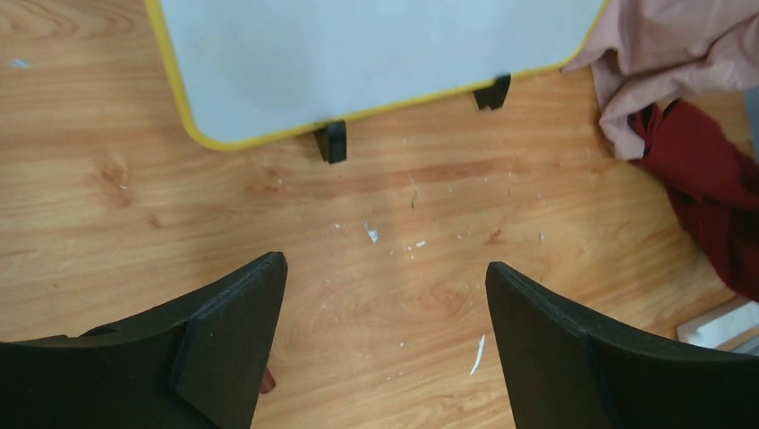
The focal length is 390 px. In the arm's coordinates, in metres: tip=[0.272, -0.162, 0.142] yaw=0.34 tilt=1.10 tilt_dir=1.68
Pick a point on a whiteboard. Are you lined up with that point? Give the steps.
Whiteboard: pixel (283, 66)
Spot straight below the gripper: (307, 273)
Gap right in the picture ≈ -0.036 m
Gap up in the picture ≈ 0.109 m
Picture right, in the arm's axes = (cos(yaw), sin(yaw)) = (cos(0.34), sin(0.34)) = (0.943, 0.333)
Picture up, in the arm's axes = (-sin(yaw), cos(yaw)) = (-0.333, 0.943)
Move = gap right · picture right + gap up · picture up = -0.036 · (0.943, 0.333) + 0.109 · (-0.333, 0.943) = (-0.070, 0.091) m
New position = tip + move = (0.272, -0.162) + (-0.070, 0.091) = (0.202, -0.071) m
Length of the move = √((-0.070)² + 0.091²) = 0.115 m
Lined up (within 0.02 m)? 0.115 ≥ 0.02, so no
